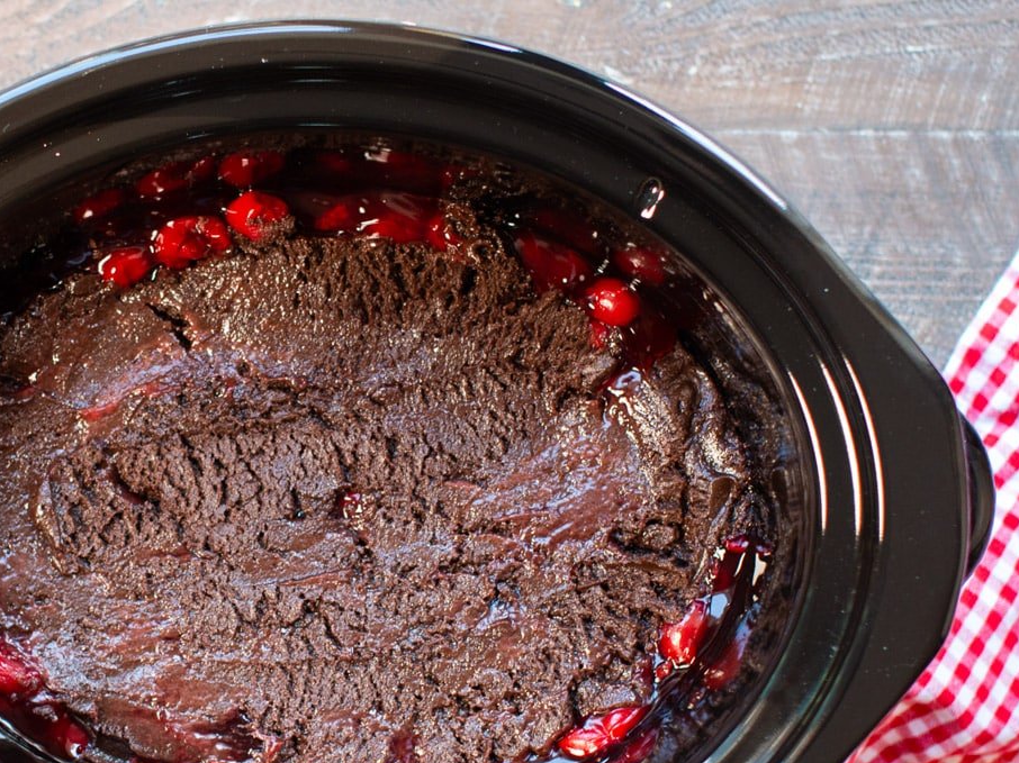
1. I'd like the distance from the camera to the dessert in slow cooker.
Depth: 20.9 inches.
2. How far off is the crock handle at (977,496) from the dessert in slow cooker at (334,493)?
Approximately 7.6 inches.
